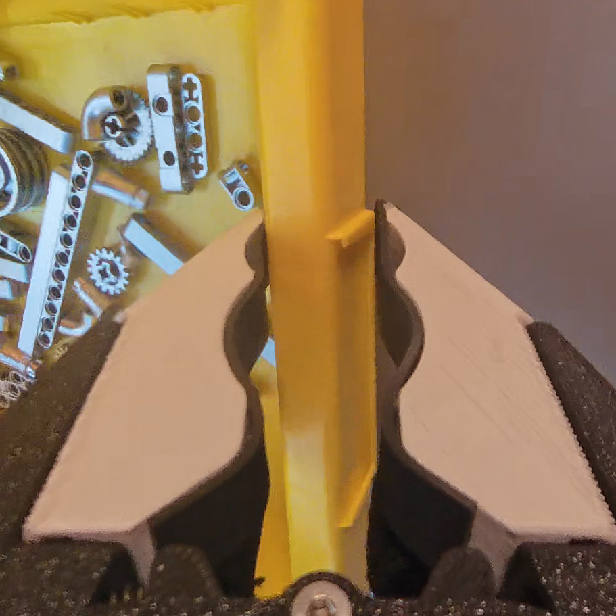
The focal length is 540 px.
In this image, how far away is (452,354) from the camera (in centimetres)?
8.9

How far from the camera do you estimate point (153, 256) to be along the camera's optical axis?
0.615ft

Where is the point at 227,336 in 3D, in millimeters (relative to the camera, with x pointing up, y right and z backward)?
(-4, -13, -93)

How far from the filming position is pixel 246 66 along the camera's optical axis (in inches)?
6.03

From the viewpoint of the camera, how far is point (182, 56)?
0.524 ft

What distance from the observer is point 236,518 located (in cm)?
7.5

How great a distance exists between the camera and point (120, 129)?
0.569 feet

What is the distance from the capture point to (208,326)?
9.5 centimetres

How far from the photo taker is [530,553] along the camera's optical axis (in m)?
0.063

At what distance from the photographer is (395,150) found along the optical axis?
0.155 meters
